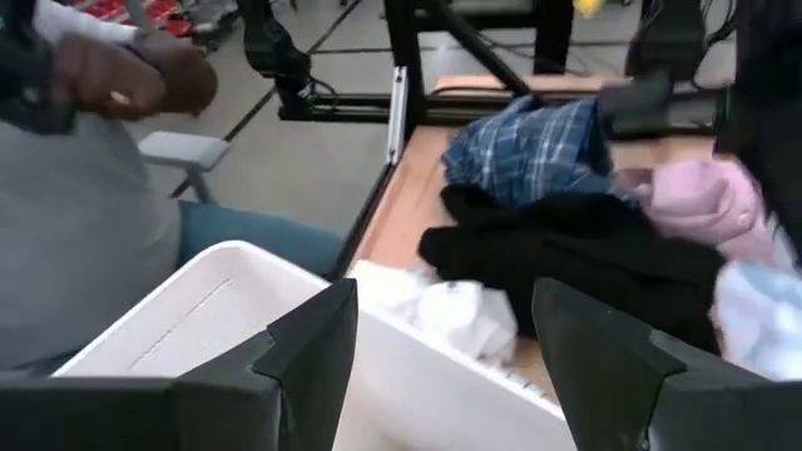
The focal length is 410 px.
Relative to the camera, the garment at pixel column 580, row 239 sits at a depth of 15.4 inches.
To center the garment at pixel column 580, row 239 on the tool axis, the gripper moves 6.2 inches right and 3.6 inches down.
